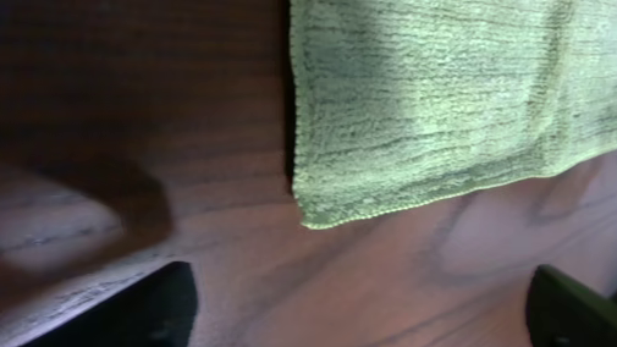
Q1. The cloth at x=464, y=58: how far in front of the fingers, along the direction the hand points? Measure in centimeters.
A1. 9.2

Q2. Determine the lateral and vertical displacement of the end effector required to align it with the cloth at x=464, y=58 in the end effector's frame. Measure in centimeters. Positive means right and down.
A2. (+4.5, -3.1)

